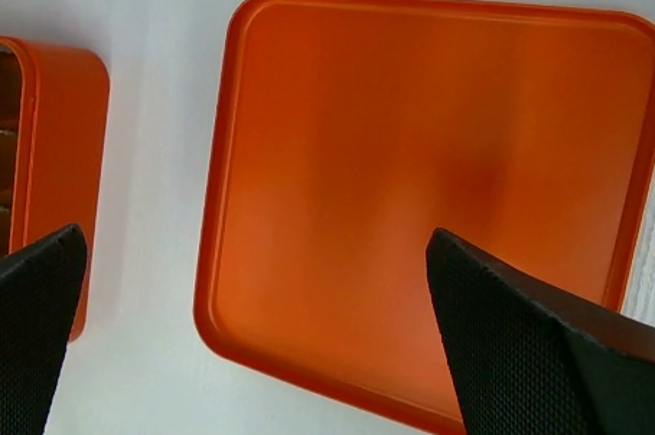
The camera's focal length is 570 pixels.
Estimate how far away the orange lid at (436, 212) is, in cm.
25.3
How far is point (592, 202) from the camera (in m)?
0.223
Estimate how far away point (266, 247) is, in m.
0.286
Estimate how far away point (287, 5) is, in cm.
27.1
